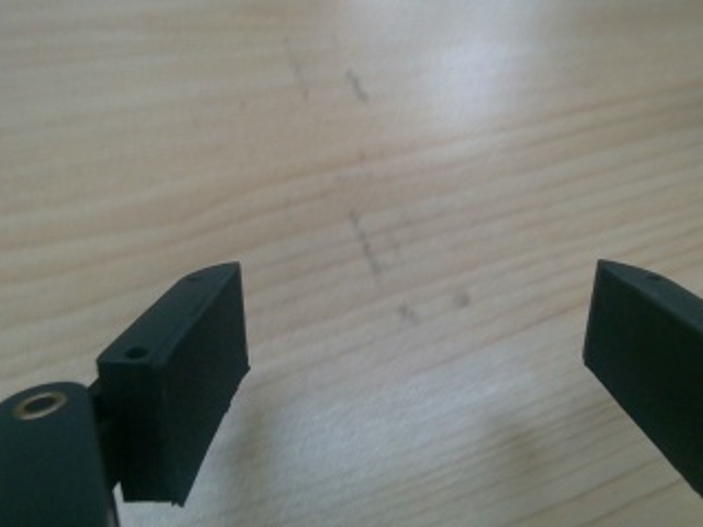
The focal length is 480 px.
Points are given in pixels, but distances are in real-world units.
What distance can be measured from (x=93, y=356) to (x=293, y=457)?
59 millimetres

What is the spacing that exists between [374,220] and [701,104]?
0.516ft

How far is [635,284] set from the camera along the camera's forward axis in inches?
3.29

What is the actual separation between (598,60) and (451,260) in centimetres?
13.5

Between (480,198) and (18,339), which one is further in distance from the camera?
(480,198)

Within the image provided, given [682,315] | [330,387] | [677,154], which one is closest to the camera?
[682,315]

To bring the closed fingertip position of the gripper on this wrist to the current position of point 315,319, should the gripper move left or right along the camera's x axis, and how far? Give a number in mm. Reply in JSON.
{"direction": "left", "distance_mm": 24}

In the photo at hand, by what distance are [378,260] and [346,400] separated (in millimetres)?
45

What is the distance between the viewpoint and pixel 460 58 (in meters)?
0.206

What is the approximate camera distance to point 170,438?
6.8 cm

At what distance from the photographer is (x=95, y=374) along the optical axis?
4.83 inches

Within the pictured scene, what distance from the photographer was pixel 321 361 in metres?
0.129

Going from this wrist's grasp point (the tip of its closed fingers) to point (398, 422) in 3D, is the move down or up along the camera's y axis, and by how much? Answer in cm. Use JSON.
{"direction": "down", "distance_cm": 3.3}

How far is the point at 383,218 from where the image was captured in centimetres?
15.6

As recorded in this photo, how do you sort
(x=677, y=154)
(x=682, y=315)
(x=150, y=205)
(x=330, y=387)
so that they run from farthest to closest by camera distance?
(x=677, y=154), (x=150, y=205), (x=330, y=387), (x=682, y=315)

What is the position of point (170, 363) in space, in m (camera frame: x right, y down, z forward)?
(-0.026, 0.014, 0.068)

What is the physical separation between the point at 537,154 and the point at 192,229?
12.5 centimetres

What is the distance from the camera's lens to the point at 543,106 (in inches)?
7.51

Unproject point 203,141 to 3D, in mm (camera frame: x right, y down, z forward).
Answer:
(-53, -43, 171)

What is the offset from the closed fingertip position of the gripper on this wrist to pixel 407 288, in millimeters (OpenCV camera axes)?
(3, 0, 30)

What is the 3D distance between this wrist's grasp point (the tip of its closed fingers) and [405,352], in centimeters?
2.5

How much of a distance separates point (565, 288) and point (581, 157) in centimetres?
6.1

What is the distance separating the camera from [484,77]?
0.652 feet

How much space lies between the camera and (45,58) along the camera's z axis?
0.191 m

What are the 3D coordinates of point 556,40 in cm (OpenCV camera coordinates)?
(9.5, -10.3, 21.7)

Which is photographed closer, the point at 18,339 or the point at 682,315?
the point at 682,315

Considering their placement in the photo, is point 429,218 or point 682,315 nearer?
point 682,315
